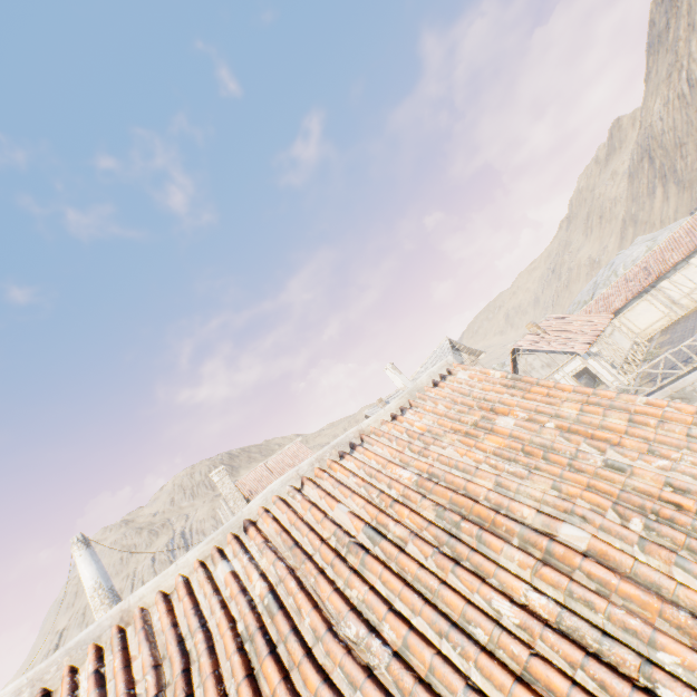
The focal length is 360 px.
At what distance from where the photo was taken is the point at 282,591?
3019mm

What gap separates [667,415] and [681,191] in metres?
71.9

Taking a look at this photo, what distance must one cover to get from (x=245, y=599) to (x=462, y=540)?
6.16ft

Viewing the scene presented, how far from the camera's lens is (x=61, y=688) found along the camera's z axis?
9.20 ft

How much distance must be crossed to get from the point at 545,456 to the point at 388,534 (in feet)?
5.60

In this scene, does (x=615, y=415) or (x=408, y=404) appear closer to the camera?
(x=615, y=415)

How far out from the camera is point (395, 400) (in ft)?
16.8

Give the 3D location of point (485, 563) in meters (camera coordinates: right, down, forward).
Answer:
(1.04, 1.64, 2.71)

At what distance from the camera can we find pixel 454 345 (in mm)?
30112

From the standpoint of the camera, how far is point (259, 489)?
31010mm

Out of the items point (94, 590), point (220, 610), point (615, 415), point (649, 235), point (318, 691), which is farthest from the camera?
point (649, 235)

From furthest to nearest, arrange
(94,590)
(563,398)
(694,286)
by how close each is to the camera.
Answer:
(694,286) > (94,590) > (563,398)

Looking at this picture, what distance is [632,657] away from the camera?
2.00 m

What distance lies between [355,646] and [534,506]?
1816mm

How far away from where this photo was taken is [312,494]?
13.0 ft

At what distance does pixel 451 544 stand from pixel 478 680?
0.89 metres

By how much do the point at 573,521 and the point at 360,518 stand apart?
1810 mm

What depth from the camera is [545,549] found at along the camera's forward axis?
8.81ft

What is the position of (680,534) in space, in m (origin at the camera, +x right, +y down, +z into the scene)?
(2.32, 1.30, 2.48)

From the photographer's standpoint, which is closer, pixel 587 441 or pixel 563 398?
pixel 587 441

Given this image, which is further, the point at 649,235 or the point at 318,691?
the point at 649,235

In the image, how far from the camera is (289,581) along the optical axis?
3.02 m

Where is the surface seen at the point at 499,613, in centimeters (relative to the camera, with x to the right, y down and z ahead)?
(102, 180, 241)
